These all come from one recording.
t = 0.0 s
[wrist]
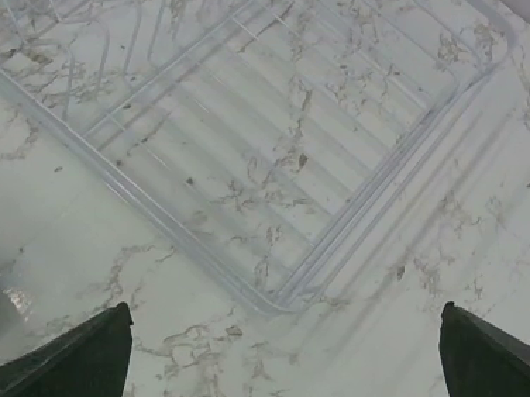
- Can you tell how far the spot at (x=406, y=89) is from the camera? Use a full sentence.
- The distance between the lens and the spot at (x=406, y=89) is 54.1 cm.
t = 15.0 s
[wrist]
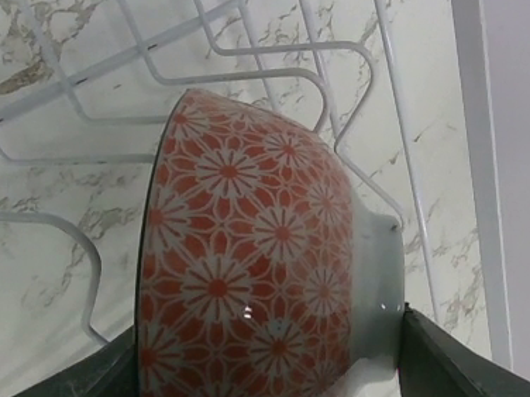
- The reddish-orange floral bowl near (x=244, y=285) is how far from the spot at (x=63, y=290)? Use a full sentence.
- The real-world distance between the spot at (x=63, y=290) and the reddish-orange floral bowl near (x=244, y=285) is approximately 14.0 cm.
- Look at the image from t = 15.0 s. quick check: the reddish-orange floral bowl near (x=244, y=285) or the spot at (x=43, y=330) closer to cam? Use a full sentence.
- Between the spot at (x=43, y=330) and the reddish-orange floral bowl near (x=244, y=285), the nearer to the camera turns out to be the reddish-orange floral bowl near (x=244, y=285).
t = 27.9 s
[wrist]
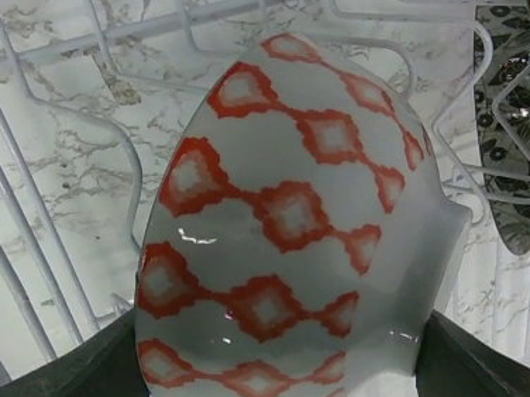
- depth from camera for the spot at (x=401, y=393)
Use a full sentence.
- The spot at (x=401, y=393) sits 36.7 cm from the camera.
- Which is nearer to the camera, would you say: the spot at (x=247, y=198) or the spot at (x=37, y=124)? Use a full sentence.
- Between the spot at (x=37, y=124) and the spot at (x=247, y=198), the nearer to the camera turns out to be the spot at (x=247, y=198).
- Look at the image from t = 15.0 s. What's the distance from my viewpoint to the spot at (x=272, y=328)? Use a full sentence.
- Seen from the camera, the spot at (x=272, y=328) lies at a depth of 10.9 cm.
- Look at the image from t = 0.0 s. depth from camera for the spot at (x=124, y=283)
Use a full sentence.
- The spot at (x=124, y=283) is at a depth of 41.6 cm.
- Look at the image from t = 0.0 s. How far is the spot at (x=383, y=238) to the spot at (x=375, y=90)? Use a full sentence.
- The real-world distance between the spot at (x=383, y=238) and the spot at (x=375, y=90) is approximately 15.0 cm.
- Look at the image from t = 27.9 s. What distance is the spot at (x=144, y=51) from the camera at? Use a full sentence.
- Measured from the camera, the spot at (x=144, y=51) is 23.0 cm away.
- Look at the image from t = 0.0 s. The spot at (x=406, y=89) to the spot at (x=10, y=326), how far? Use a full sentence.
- The estimated distance from the spot at (x=10, y=326) to the spot at (x=406, y=89) is 40.3 cm.
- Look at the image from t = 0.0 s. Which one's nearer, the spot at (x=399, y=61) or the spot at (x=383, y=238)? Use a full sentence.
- Between the spot at (x=399, y=61) and the spot at (x=383, y=238), the lens is nearest to the spot at (x=383, y=238).
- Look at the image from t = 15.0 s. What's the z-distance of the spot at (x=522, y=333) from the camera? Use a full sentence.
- The z-distance from the camera to the spot at (x=522, y=333) is 47.9 cm.
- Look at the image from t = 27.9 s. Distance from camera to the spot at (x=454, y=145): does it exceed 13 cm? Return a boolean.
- true
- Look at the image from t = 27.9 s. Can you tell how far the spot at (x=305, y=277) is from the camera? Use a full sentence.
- The spot at (x=305, y=277) sits 11.7 cm from the camera.
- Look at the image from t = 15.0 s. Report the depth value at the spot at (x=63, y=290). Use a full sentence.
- Seen from the camera, the spot at (x=63, y=290) lies at a depth of 22.4 cm.
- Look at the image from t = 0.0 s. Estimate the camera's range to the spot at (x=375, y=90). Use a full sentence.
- The distance between the camera and the spot at (x=375, y=90) comes out to 53.3 cm.
